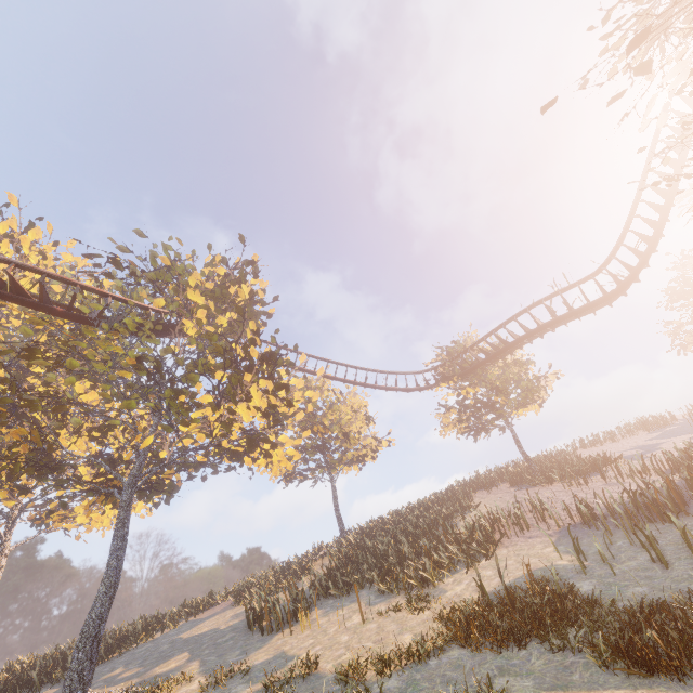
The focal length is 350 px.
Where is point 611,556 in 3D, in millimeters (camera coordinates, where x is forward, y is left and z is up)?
(9430, -7205, -5702)

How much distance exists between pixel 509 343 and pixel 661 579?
53.0ft

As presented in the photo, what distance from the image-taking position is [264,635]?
13148mm

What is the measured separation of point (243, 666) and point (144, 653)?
10.2m

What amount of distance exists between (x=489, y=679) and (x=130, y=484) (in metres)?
15.4

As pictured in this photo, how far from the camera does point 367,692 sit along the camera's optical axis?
269 inches

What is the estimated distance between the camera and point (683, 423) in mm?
29625

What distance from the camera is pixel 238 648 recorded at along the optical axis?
12578 millimetres

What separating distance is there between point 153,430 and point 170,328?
5546mm

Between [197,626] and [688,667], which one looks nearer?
[688,667]

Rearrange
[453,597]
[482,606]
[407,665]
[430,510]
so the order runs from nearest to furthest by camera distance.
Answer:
1. [407,665]
2. [482,606]
3. [453,597]
4. [430,510]

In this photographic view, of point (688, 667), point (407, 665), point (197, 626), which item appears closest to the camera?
point (688, 667)

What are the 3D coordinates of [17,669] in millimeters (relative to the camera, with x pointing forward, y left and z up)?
(20609, 19547, -19225)

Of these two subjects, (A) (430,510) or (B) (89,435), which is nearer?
(B) (89,435)

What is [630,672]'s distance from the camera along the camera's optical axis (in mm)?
4875

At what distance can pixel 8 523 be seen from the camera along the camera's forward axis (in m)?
22.5

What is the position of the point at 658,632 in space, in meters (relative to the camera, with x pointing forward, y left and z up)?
(5.46, -4.92, -4.51)

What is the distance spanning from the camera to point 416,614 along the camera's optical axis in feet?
33.4

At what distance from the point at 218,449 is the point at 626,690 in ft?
53.3

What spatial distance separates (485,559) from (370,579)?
232 inches

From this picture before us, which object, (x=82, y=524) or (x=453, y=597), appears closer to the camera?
(x=453, y=597)

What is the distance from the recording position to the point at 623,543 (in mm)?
9977

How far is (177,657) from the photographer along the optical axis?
1396 centimetres
